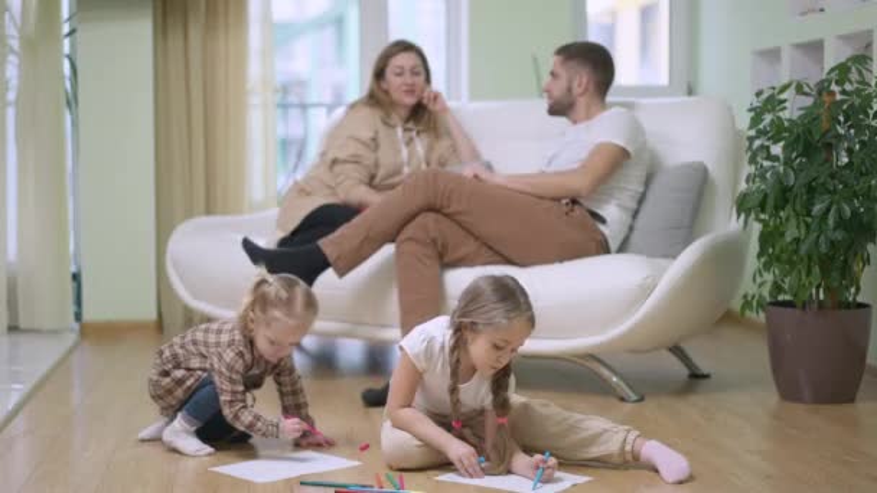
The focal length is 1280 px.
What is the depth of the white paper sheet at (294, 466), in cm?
265.2
